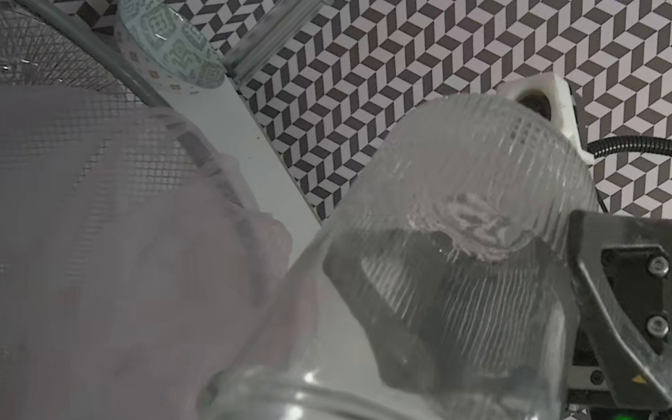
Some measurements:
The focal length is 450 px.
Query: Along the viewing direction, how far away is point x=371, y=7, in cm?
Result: 73.7 cm
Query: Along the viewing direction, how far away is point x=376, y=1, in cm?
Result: 73.1 cm
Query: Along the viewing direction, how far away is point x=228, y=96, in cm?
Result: 80.0 cm
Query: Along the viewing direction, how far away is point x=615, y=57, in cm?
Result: 56.1 cm
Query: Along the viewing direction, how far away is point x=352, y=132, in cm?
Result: 79.0 cm
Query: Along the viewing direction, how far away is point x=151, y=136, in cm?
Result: 25.9 cm
